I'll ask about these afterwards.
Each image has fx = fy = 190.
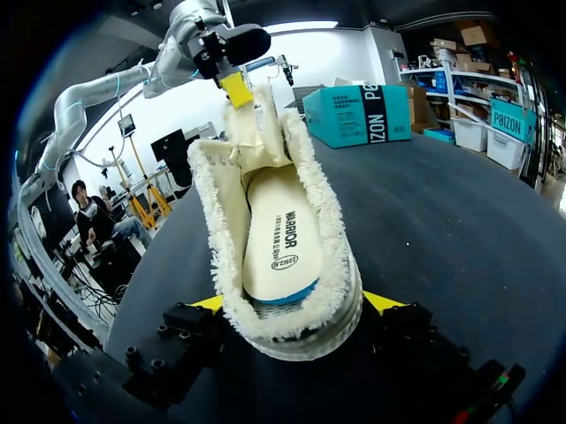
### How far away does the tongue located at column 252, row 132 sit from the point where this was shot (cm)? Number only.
14.7

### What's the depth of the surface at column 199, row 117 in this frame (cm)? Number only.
255.4

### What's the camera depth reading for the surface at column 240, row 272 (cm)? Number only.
8.3

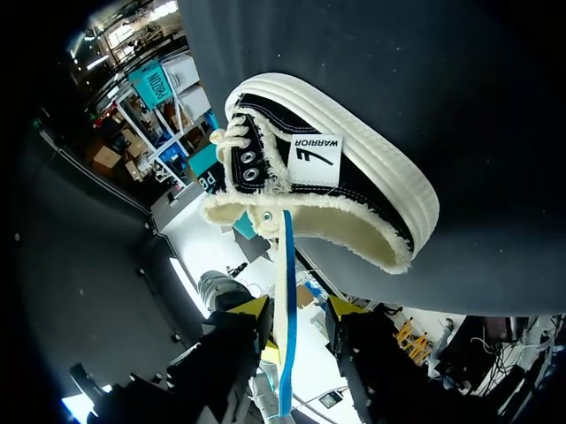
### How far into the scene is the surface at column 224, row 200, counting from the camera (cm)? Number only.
12.5

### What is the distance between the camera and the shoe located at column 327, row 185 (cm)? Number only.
11.4

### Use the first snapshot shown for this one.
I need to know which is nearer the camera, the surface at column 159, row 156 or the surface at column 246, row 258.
surface at column 246, row 258

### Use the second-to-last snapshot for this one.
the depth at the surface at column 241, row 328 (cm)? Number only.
5.6

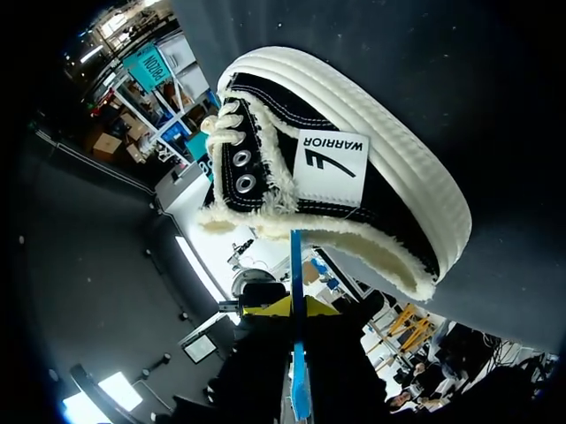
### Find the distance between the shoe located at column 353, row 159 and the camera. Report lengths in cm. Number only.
8.0

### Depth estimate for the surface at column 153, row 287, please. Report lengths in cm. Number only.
221.7

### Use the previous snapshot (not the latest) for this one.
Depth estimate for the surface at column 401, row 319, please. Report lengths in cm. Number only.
250.7

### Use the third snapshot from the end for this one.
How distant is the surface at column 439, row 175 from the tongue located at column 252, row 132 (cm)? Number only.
26.0

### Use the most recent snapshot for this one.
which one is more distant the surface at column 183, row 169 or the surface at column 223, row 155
surface at column 183, row 169

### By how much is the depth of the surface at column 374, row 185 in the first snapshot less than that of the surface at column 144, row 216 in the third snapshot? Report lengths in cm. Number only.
250.9

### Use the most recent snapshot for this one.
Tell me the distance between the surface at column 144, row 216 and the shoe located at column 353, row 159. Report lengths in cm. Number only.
395.4

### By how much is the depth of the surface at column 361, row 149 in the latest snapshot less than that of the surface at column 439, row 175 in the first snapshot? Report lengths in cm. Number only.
13.0

